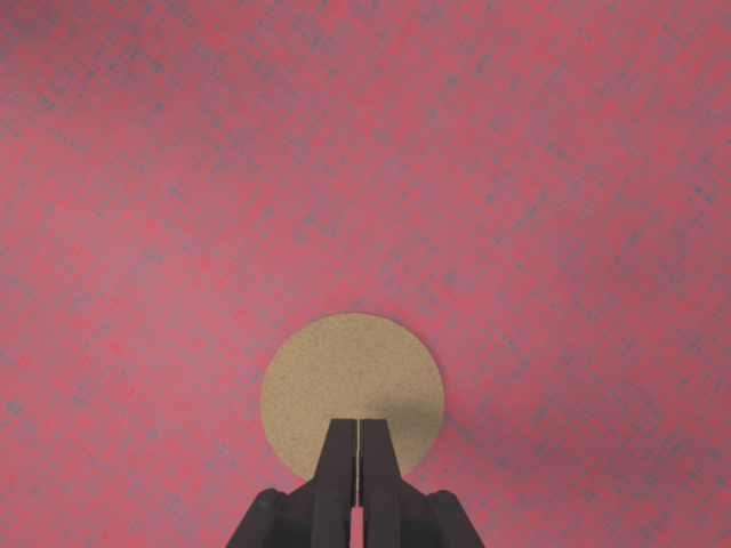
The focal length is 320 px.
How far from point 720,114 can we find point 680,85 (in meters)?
0.024

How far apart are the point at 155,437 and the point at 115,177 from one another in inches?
4.74

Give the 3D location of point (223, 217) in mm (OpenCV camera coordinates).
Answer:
(-64, -26, 143)

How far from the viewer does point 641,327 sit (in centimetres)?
15.4

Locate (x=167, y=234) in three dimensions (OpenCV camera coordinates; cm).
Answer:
(-8.9, -1.8, 14.2)

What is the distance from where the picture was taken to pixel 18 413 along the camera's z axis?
5.70 inches

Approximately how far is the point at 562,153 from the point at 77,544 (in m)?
0.294

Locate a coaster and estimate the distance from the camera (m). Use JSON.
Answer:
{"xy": [351, 385], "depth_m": 0.146}

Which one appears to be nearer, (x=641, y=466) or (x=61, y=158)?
(x=61, y=158)

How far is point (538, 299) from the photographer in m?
0.151

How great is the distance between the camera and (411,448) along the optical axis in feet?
0.489

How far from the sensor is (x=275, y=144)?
0.141 metres

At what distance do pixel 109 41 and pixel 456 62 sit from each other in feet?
0.497

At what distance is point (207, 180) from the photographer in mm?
141

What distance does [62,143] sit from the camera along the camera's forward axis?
138mm

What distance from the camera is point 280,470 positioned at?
0.151m
